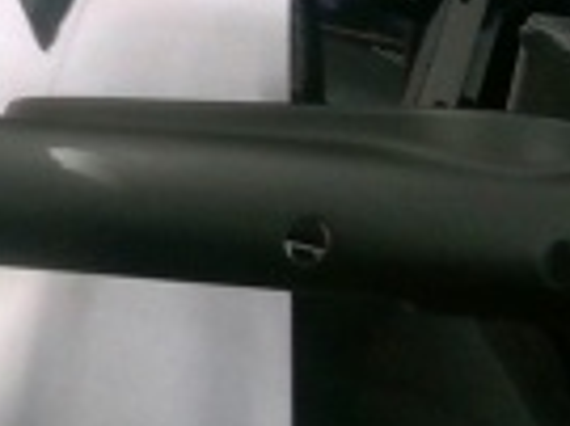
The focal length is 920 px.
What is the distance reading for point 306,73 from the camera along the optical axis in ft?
1.528

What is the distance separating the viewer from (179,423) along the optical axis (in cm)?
28.6

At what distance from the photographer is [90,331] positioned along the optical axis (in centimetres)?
29.5

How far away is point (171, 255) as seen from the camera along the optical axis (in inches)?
3.24

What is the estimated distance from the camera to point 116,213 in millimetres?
80

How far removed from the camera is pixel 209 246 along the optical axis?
82 millimetres

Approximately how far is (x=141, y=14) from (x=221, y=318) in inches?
7.43

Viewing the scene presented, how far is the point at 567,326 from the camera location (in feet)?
0.298

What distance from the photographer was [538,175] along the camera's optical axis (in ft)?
0.294

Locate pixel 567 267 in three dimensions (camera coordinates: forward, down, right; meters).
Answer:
(0.087, 0.005, 0.024)

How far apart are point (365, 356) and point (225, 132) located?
0.922 feet

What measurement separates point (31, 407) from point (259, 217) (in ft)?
0.668

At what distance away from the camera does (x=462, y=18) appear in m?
0.211

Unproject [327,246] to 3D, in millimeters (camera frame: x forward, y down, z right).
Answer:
(84, 3, 3)

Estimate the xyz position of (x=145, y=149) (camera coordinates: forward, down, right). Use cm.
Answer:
(8.1, -0.6, -1.3)
